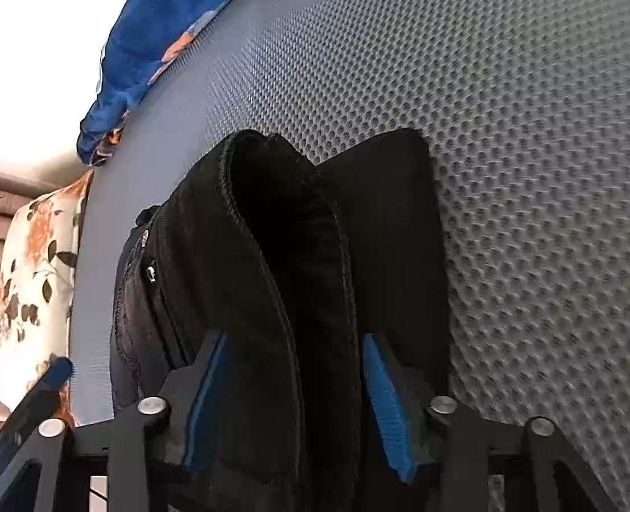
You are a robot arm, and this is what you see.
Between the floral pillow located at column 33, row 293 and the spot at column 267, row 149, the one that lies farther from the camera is the floral pillow located at column 33, row 293.
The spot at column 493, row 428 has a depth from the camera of 71 millimetres.
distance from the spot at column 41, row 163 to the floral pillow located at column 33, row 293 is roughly 455 millimetres
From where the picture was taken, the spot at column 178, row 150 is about 328 millimetres away.
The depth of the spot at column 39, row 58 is 484 millimetres.
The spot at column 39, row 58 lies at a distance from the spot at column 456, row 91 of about 808 millimetres.
